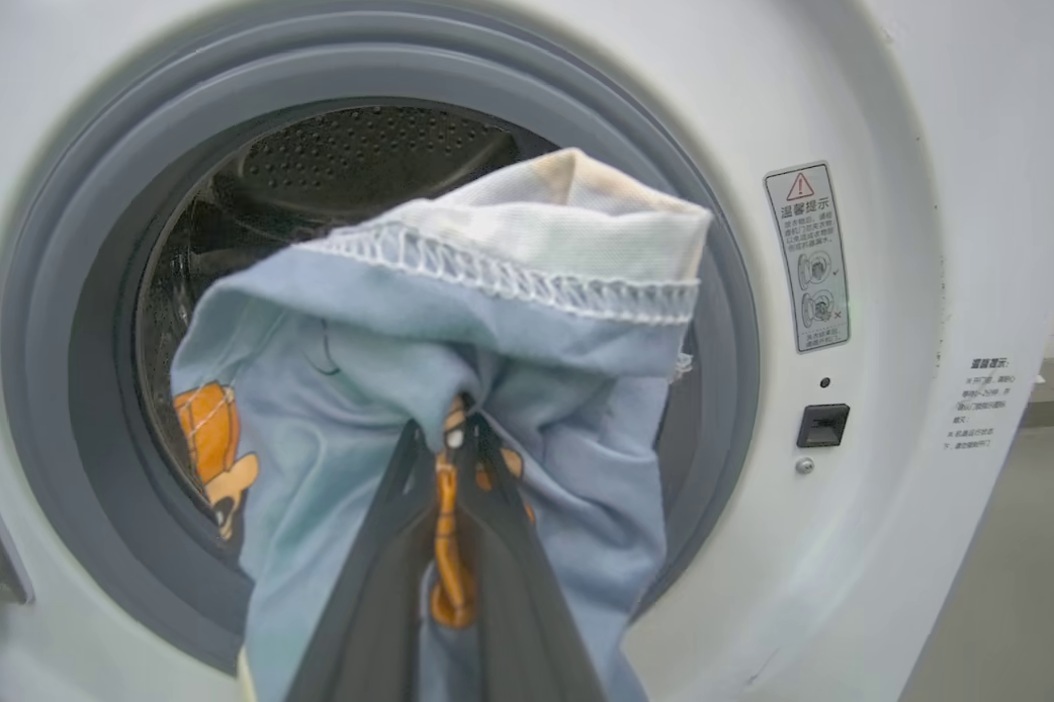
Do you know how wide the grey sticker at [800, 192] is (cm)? 2.5 cm
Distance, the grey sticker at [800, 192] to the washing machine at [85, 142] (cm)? 26.5 cm
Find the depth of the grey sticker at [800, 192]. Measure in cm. 19.4 cm
